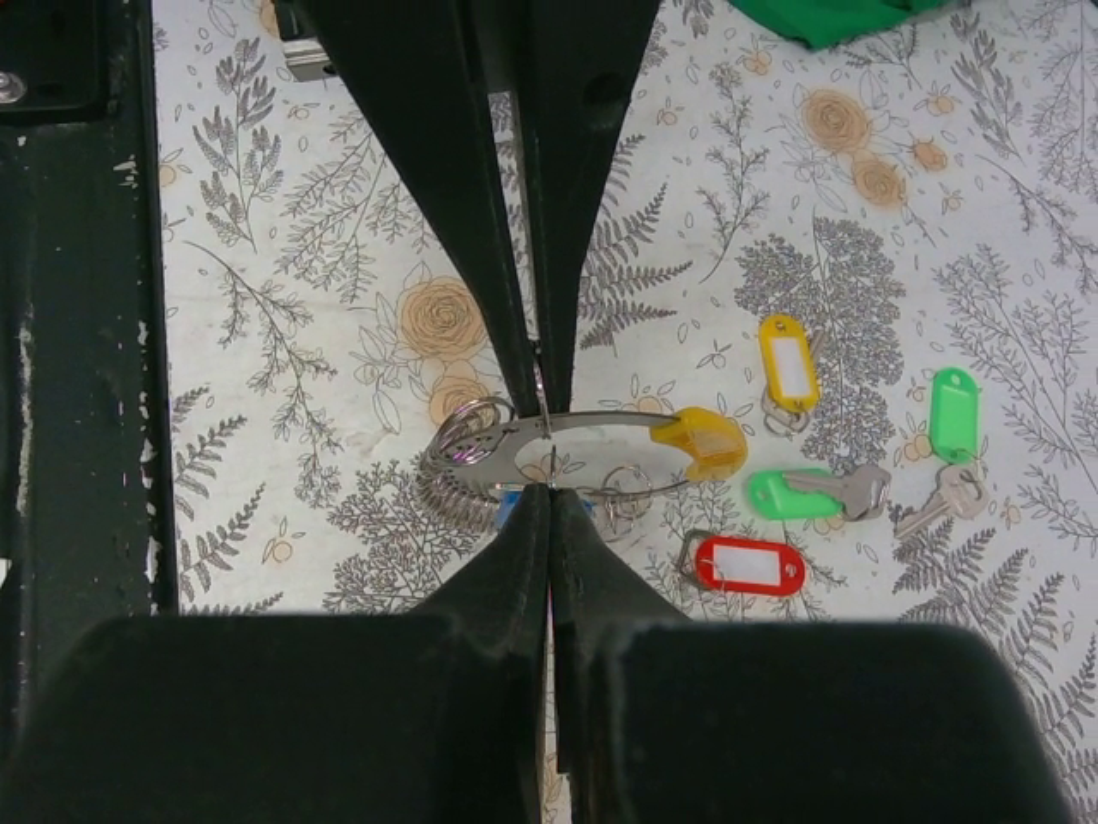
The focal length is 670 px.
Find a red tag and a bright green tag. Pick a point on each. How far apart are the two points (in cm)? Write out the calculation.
Red tag: pixel (733, 565), depth ≈ 27.8 cm
Bright green tag: pixel (954, 395), depth ≈ 31.6 cm
Gap across the image ≈ 13.6 cm
Depth gap = 31.6 - 27.8 = 3.8 cm
Total distance = √(gap across the image² + depth gap²) = √(13.6² + 3.8²) = 14.1 cm
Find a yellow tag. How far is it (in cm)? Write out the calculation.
Location: (791, 369)
Edges: (777, 314), (799, 413)
Size in the image = √((799 - 777)² + (413 - 314)²) = 101 px
True size ≈ 4.9 cm
Depth = focal length · true size / size in the image = 670 · 4.9 / 101 = 32.5 cm
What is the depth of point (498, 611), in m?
0.080
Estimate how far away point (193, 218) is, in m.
0.287
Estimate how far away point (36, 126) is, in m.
0.286
